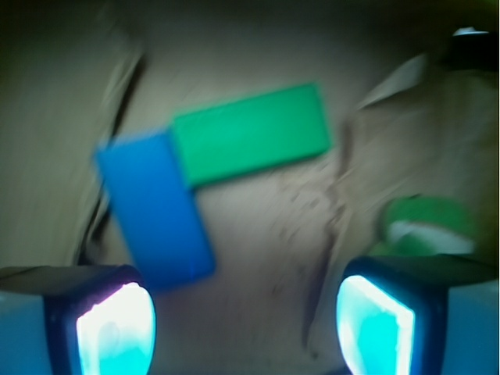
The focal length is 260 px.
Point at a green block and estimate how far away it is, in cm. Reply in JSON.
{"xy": [250, 135], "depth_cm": 9.8}
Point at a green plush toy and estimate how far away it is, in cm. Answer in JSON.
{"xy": [426, 226], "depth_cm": 8.7}
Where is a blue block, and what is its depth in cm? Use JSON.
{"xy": [155, 209], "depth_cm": 9.5}
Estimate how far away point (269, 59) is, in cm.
11.6
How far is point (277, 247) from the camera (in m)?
0.114
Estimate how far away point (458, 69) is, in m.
0.101
